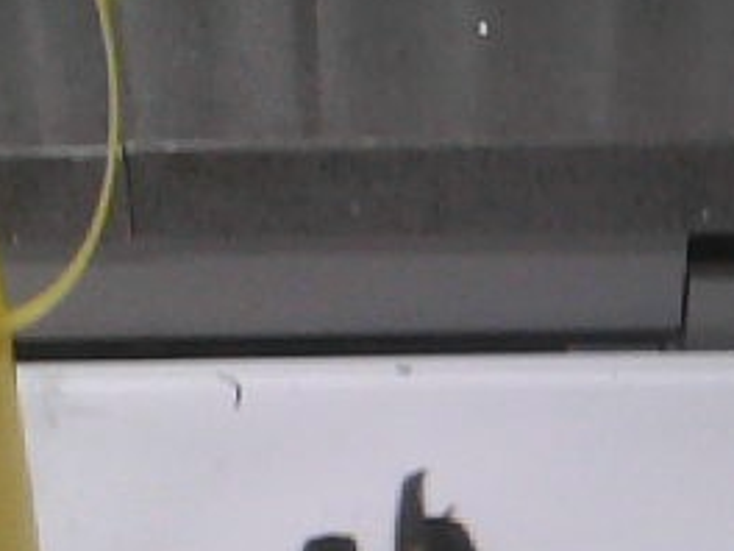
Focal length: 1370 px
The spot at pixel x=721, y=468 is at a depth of 49.3 cm.
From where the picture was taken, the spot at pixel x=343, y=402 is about 54.3 cm away.
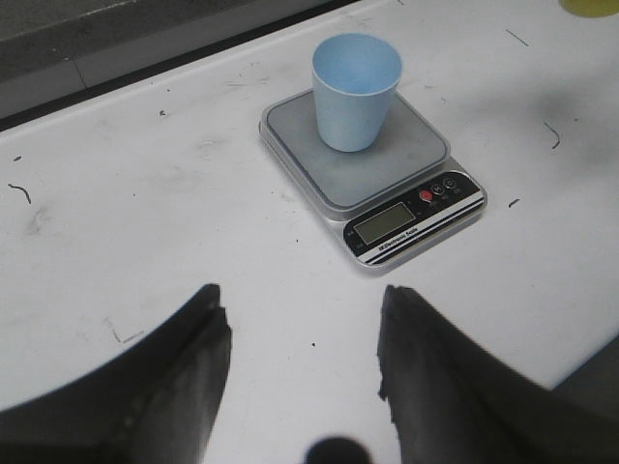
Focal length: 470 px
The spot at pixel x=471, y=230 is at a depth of 44.1 cm.
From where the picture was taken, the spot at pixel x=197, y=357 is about 9.2 cm away.
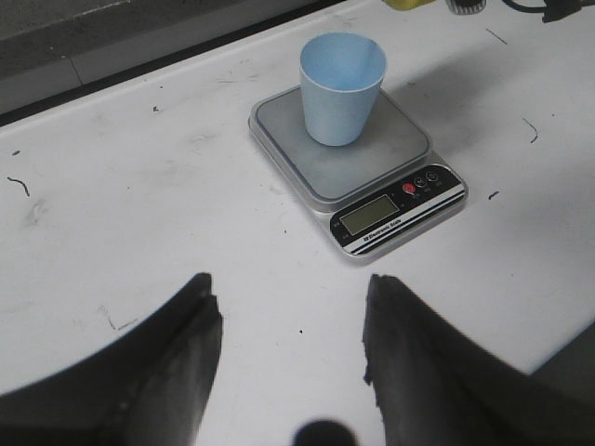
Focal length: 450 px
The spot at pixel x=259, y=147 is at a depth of 48.8 cm.
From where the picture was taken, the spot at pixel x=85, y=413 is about 6.1 cm away.
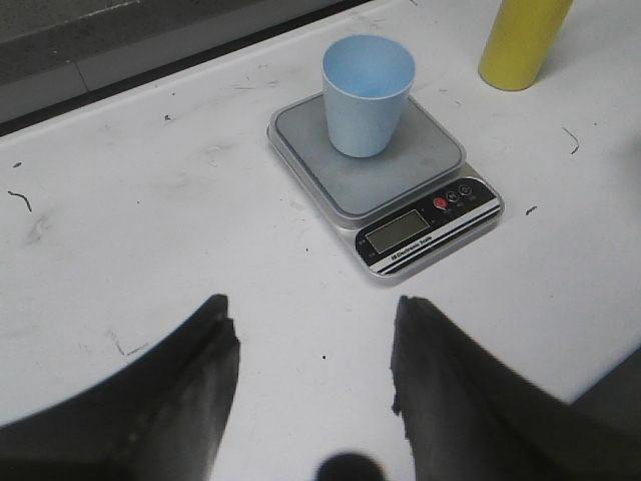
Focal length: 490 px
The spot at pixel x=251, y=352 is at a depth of 37.8 cm.
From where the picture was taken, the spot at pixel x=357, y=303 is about 40.4 cm away.
